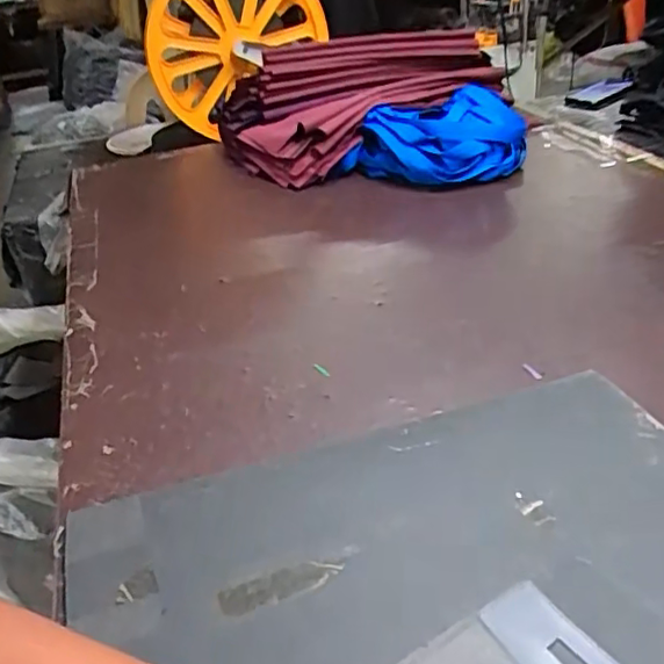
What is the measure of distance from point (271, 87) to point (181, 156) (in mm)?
243

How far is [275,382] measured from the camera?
65.2 centimetres

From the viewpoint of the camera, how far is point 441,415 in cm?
59.6

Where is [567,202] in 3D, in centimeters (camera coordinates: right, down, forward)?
(34.4, -18.9, 98.3)

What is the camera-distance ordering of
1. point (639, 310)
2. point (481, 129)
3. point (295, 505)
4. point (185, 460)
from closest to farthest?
1. point (295, 505)
2. point (185, 460)
3. point (639, 310)
4. point (481, 129)

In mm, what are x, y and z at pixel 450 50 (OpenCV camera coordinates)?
(228, -540, 1289)

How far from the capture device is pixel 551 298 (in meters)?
0.753

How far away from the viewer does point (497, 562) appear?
45.5 centimetres

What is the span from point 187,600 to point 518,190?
0.845 metres

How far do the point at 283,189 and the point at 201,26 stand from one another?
1.514 ft

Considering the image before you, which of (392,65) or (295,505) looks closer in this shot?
(295,505)

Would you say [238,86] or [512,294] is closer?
[512,294]

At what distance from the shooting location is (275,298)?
2.688ft

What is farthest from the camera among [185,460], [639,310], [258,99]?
[258,99]

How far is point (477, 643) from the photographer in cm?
40.0

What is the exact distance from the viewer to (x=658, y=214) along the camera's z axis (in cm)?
91.1

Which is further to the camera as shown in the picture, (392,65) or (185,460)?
(392,65)

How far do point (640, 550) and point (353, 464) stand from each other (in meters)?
0.219

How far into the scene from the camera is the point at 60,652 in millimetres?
327

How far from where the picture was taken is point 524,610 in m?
0.416

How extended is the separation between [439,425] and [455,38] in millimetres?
950

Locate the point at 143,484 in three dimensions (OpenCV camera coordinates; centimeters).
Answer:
(-15.6, 12.6, 55.5)

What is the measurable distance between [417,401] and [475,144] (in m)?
0.593
